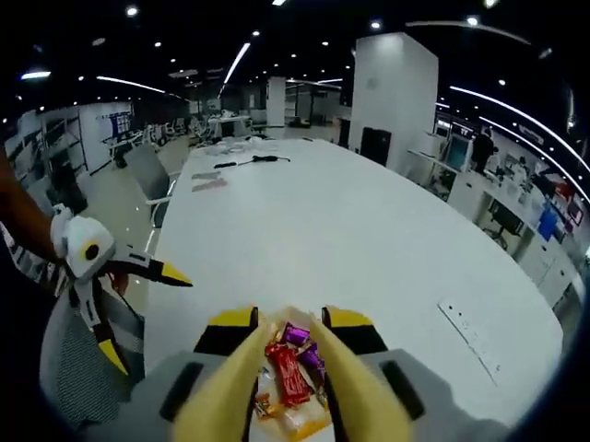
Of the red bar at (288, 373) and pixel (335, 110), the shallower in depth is the red bar at (288, 373).
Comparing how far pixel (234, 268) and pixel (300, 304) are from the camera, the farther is pixel (234, 268).
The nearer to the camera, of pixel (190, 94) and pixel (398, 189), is pixel (398, 189).
